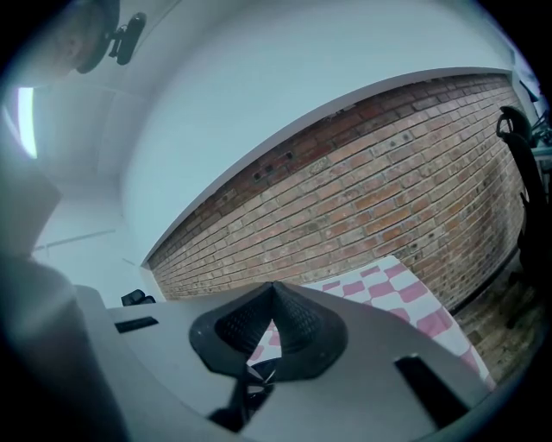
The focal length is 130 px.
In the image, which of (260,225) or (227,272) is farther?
(227,272)

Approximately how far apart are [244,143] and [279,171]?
7.94 inches

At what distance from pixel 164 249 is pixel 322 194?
1.639 meters

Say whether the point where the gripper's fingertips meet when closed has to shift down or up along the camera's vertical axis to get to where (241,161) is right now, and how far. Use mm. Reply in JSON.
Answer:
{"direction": "up", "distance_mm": 314}

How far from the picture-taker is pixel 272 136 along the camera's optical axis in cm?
46.5

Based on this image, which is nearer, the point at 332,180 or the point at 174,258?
the point at 332,180

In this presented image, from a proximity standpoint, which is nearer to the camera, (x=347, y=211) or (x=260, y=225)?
(x=347, y=211)

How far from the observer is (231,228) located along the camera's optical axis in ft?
2.478

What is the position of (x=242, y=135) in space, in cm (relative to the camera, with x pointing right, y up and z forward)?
(-14.3, 36.6, 49.6)

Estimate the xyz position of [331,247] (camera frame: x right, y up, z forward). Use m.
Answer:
(0.256, -0.126, 0.569)

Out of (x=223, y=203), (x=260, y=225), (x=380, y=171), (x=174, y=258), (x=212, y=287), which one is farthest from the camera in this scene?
(x=174, y=258)

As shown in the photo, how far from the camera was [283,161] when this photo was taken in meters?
0.589

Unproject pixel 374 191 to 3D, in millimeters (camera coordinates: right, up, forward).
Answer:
(418, 122, 470)

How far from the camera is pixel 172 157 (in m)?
0.699

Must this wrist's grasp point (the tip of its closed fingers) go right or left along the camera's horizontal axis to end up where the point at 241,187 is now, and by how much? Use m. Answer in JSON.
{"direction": "left", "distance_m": 0.185}

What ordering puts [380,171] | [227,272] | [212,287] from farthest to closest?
[212,287], [227,272], [380,171]

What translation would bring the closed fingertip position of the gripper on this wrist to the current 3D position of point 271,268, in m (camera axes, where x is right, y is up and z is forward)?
(-0.020, -0.218, 0.592)

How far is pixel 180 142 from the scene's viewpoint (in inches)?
25.60

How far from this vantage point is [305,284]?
637 mm

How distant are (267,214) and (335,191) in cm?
33.8

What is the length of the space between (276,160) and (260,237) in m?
0.407

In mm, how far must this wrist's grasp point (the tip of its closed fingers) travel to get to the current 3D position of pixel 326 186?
529

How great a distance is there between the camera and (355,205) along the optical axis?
1.667ft

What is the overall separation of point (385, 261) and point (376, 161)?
16.99 inches

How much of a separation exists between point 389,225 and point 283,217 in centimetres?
48.9

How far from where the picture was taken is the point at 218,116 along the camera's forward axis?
0.525 metres

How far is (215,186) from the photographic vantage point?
25.47 inches
